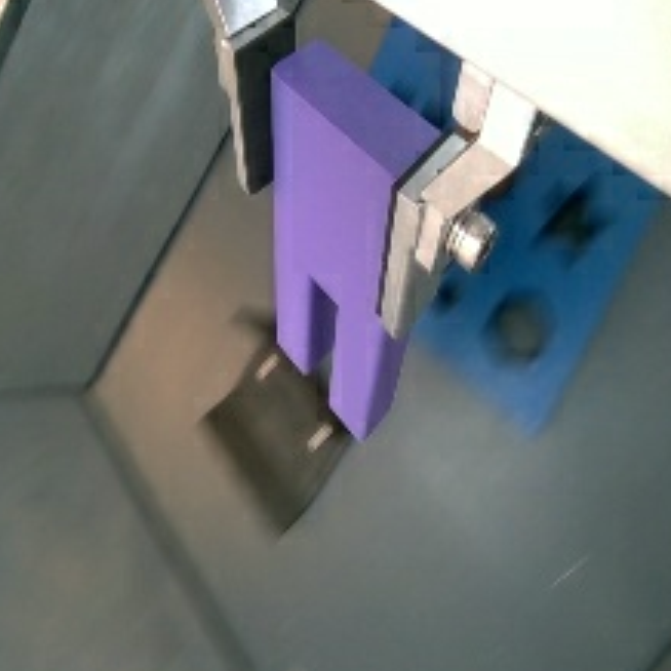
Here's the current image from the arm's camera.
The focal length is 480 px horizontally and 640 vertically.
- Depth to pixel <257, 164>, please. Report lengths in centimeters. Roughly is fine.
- 15 cm.
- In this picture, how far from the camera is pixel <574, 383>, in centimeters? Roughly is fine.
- 39 cm.
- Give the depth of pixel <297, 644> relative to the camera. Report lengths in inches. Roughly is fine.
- 18 in.
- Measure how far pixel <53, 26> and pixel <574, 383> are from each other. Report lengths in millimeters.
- 534 mm.
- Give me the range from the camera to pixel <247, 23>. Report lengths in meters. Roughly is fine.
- 0.13 m.
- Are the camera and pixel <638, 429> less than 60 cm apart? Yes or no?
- Yes.
